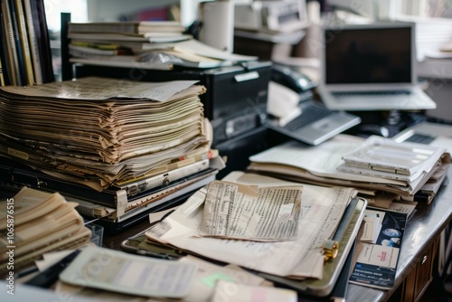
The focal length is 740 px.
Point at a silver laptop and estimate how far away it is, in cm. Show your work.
Location: (371, 68)
Edge pixels: (321, 54), (435, 103)
Size in the image = √((435 - 321)² + (103 - 54)²) = 124 px
True size ≈ 33.5 cm
Depth = focal length × true size / size in the image = 740 × 33.5 / 124 = 199.9 cm
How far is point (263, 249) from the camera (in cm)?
123.5
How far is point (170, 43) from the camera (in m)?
1.556
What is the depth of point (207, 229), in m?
1.282
